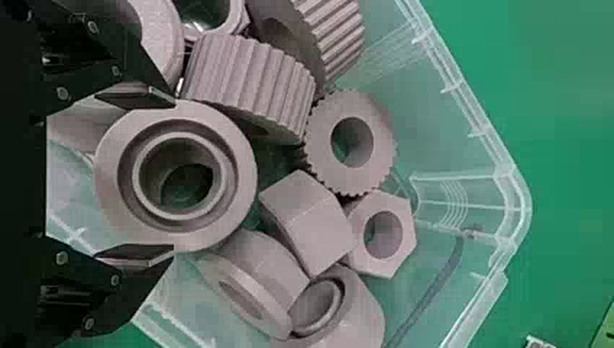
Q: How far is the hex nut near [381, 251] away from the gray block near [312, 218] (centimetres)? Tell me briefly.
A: Around 12.8 centimetres, point to point.
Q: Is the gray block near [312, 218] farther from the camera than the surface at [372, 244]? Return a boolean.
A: False
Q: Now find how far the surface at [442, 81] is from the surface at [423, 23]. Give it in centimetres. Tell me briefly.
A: ~4.9 centimetres
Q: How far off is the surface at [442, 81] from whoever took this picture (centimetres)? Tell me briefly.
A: Estimated at 25.6 centimetres.
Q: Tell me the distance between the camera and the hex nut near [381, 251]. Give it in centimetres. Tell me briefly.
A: 34.2 centimetres, roughly.
